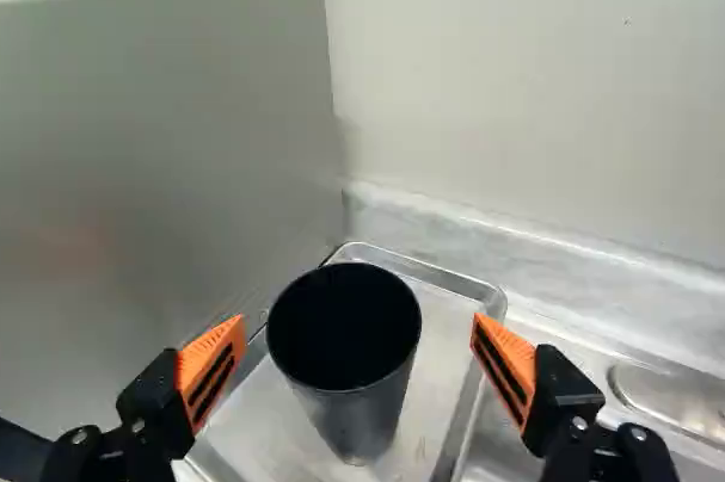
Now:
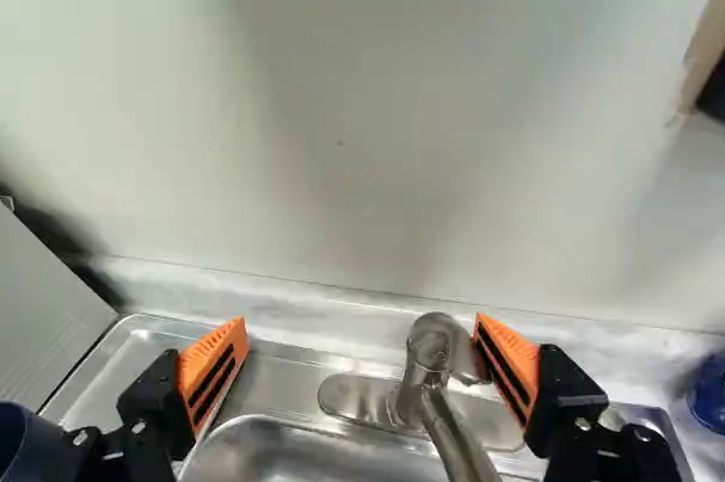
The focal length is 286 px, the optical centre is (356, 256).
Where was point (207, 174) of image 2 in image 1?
[587, 63]
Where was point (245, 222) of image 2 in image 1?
[587, 139]
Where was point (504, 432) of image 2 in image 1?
out of view
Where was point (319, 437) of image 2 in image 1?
hidden
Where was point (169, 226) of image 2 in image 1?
[459, 140]
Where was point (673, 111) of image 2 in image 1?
out of view
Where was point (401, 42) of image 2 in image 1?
out of view
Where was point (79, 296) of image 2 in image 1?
[334, 203]
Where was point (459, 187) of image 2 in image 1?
out of view
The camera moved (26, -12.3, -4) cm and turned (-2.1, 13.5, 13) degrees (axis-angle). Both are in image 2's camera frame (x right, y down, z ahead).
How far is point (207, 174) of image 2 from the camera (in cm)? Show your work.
Same point in image 1: (587, 63)
Lens distortion: small
With the camera's turn undone = (587, 63) rotated by (2.1, -13.5, -13) degrees = (454, 38)
Shift in x = 454 - 207 = 247 px
Pixels from centre = 454 - 356 = 98 px
Depth = (focal length · move right - pixels from centre · move ahead) / shift = (286 · 26 - 98 · (-4)) / 247 = (7436 - (-392)) / 247 = 7828 / 247 = 31.7 cm
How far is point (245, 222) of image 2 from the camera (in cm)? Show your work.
Same point in image 1: (587, 139)
Lens distortion: small
With the camera's turn undone = (587, 139) rotated by (2.1, -13.5, -13) degrees = (467, 106)
Shift in x = 467 - 245 = 222 px
Pixels from centre = 467 - 356 = 111 px
Depth = (focal length · move right - pixels from centre · move ahead) / shift = (286 · 26 - 111 · (-4)) / 222 = (7436 - (-444)) / 222 = 7880 / 222 = 35.5 cm
